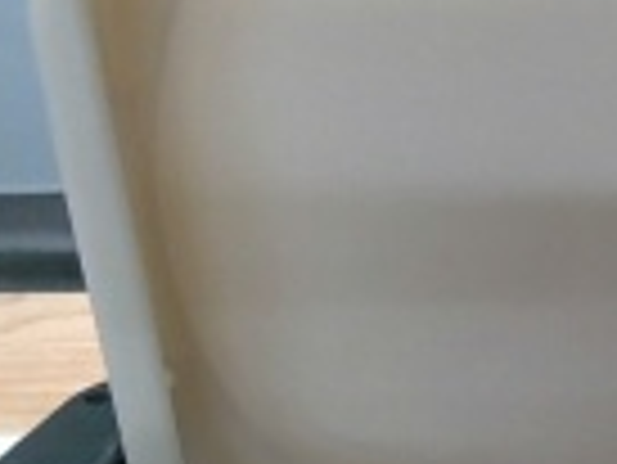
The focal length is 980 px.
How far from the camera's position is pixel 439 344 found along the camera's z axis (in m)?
0.07

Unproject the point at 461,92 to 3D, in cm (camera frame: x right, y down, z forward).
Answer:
(1.0, -0.9, 6.5)

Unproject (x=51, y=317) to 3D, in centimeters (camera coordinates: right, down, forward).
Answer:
(-9.5, 3.4, 40.3)

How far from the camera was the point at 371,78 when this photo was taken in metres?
0.07

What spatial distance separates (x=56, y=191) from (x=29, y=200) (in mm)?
58

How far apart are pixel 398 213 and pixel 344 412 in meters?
0.02

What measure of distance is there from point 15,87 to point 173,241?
59.24 inches

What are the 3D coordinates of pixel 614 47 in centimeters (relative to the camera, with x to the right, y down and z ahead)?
(2.0, -1.2, 6.2)

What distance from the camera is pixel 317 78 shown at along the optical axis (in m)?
0.07

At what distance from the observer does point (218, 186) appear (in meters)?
0.07

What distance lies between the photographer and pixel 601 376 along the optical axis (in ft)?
0.23

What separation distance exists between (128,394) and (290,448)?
1.2 centimetres

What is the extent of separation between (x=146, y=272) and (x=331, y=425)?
0.057 feet

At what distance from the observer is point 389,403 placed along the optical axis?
0.07 meters

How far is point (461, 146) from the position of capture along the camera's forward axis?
0.07 meters

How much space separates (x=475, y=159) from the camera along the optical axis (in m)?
0.07

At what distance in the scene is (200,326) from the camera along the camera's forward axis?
74 mm
